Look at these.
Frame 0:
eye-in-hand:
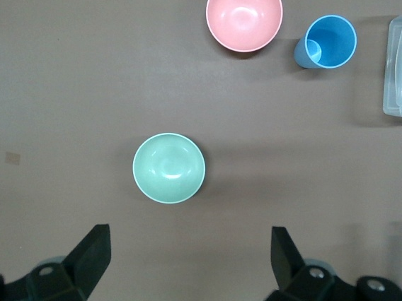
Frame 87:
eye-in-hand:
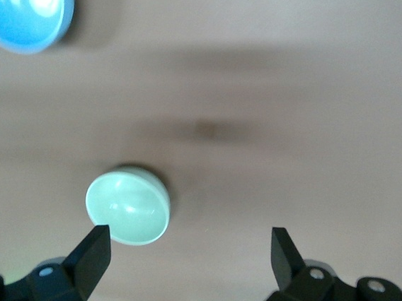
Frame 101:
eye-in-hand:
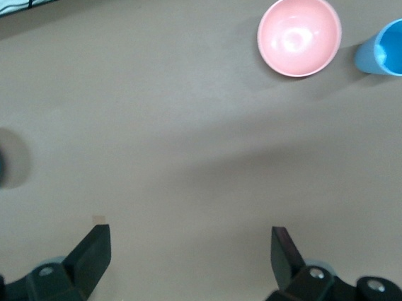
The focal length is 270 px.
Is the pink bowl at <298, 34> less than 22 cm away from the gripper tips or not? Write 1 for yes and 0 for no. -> 0
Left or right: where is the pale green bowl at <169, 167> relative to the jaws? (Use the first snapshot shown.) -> left
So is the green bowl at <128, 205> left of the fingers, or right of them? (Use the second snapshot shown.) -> left
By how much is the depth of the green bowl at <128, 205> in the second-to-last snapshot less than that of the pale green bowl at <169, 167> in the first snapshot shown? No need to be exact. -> 10 cm
